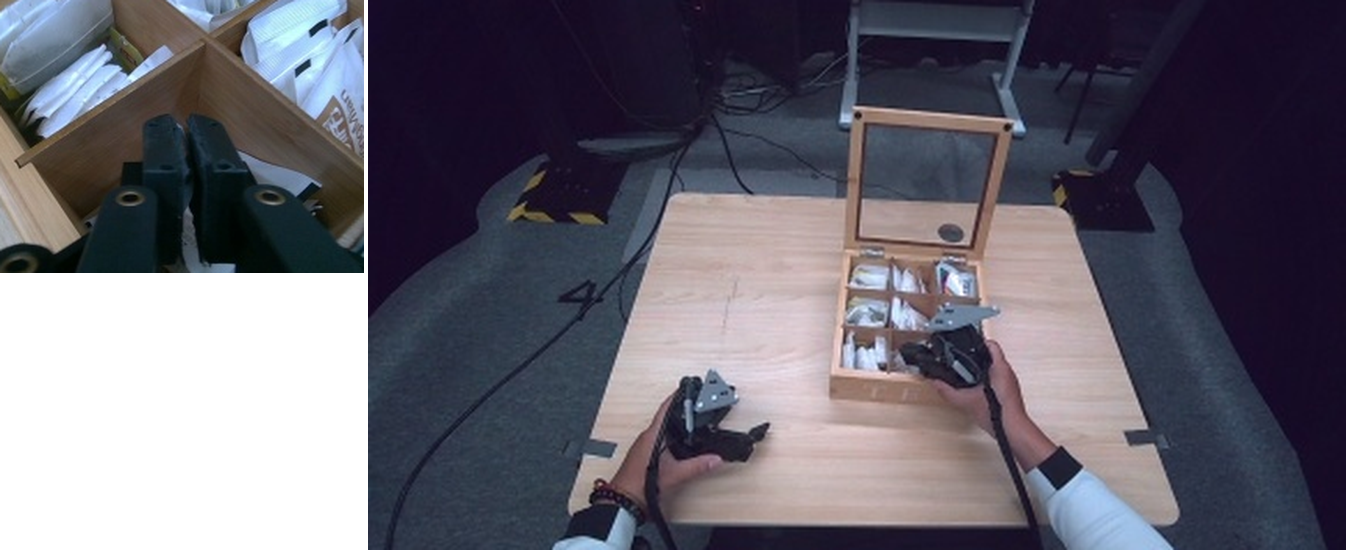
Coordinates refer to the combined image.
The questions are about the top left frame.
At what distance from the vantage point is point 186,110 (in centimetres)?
12.7

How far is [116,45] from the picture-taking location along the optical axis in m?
0.156

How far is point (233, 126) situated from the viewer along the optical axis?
0.132m

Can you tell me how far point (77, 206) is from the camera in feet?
0.419

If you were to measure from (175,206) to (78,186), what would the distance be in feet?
0.194

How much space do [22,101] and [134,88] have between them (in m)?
0.064

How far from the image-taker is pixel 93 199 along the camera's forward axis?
0.411 ft

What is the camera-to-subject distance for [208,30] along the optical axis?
130 mm

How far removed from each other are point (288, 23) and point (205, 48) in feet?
0.117

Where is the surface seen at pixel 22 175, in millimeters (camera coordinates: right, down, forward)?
(-43, 11, 90)

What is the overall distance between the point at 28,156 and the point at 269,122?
0.075 meters

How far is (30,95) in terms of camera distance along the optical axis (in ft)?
0.458

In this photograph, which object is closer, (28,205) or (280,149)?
(28,205)

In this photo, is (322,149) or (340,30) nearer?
(322,149)

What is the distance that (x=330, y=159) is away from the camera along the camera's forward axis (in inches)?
3.96

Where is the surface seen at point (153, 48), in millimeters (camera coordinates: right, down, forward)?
(-12, -37, 143)

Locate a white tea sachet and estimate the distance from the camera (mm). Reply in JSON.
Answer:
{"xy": [277, 175], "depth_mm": 119}

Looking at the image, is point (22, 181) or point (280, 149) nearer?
point (22, 181)
